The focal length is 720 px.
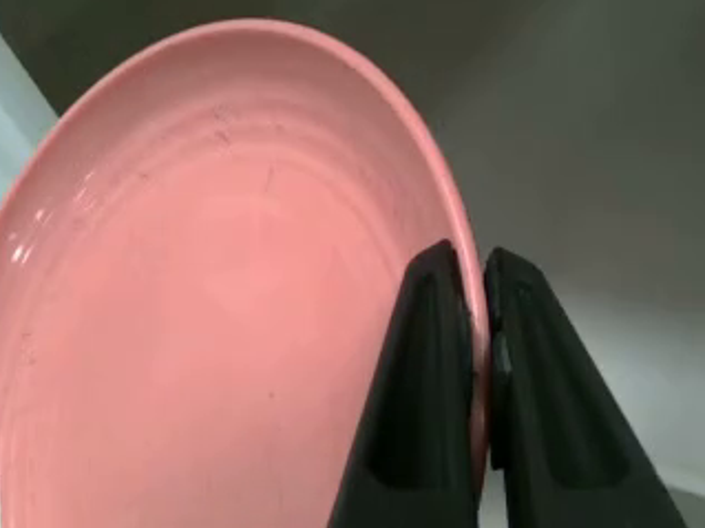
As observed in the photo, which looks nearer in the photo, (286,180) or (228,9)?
(286,180)

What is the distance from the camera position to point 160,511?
0.166 metres

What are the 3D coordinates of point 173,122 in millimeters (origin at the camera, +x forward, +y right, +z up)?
(188, -44, 35)

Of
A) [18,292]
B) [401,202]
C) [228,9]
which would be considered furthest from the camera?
[228,9]

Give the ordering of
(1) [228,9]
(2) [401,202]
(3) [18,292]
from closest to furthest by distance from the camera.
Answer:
(2) [401,202], (3) [18,292], (1) [228,9]

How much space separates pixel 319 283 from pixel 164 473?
0.193 feet

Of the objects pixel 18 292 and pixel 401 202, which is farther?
pixel 18 292

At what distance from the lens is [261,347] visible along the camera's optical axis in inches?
6.36

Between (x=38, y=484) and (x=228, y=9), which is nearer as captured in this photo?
(x=38, y=484)

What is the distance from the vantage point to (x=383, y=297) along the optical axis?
0.142m

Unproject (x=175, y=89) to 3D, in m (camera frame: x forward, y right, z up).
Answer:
(0.184, -0.043, 0.043)

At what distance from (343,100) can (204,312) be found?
0.200 ft

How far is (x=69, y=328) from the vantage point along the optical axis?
196 mm

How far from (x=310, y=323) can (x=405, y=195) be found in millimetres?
36

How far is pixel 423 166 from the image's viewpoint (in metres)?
0.123

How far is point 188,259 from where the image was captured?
0.593 feet

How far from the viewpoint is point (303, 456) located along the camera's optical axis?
148 millimetres

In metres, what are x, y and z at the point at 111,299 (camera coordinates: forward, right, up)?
(0.192, -0.061, -0.009)

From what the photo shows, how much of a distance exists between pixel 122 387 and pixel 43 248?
48mm

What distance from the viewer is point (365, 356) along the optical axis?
143 millimetres

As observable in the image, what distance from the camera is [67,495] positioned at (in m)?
0.181

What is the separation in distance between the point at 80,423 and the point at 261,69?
0.098m

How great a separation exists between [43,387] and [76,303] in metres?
0.023
